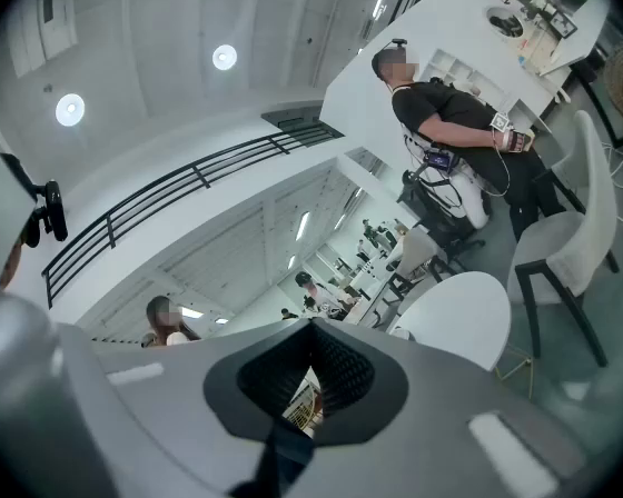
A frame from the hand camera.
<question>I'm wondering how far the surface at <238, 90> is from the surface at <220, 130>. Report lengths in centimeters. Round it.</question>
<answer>116 cm</answer>
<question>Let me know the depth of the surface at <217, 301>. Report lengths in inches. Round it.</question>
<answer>155 in</answer>
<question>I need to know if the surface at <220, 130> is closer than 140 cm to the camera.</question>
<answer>No</answer>
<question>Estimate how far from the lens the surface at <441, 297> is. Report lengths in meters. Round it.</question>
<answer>0.55 m</answer>
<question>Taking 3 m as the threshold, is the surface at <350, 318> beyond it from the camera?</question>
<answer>No</answer>
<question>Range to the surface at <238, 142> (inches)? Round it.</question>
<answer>110 in</answer>
